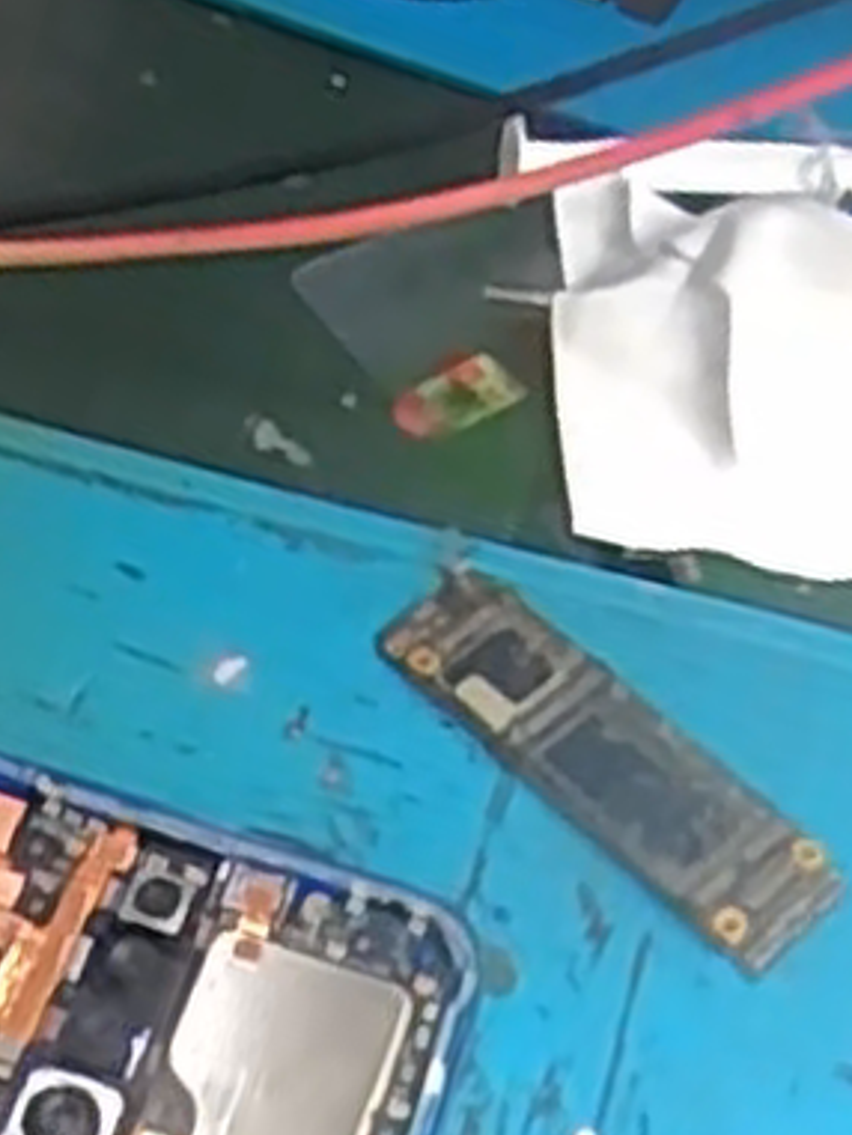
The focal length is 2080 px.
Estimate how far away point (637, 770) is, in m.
0.26
